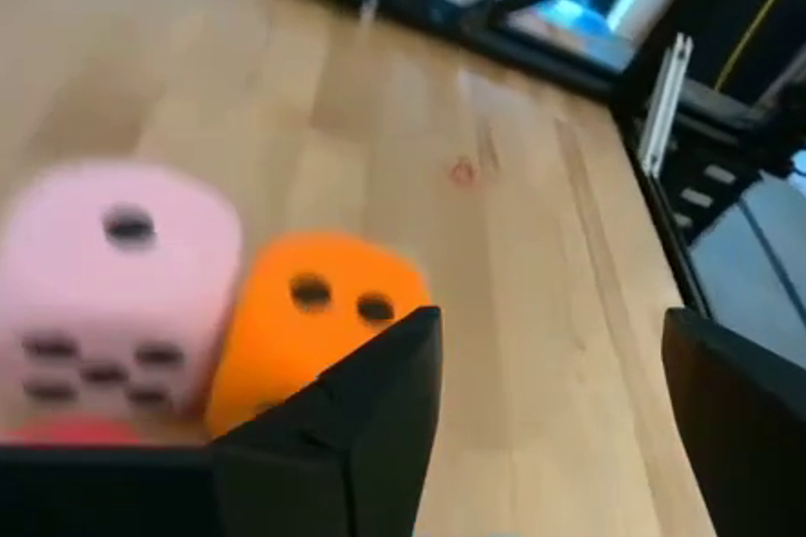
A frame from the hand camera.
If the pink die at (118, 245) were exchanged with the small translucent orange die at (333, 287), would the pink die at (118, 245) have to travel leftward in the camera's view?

No.

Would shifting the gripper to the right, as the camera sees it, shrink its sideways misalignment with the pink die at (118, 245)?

No.

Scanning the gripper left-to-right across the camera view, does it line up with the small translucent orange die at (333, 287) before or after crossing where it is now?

Before.

